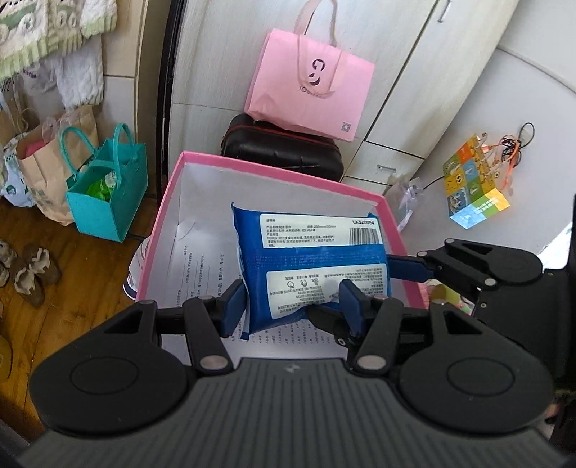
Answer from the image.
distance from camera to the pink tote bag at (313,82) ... 657 mm
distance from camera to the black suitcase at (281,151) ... 711 mm
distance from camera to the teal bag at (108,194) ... 656 mm
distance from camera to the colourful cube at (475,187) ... 690 mm
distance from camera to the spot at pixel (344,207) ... 270 mm
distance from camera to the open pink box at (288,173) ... 237 mm
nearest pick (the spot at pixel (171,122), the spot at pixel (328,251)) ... The spot at pixel (328,251)
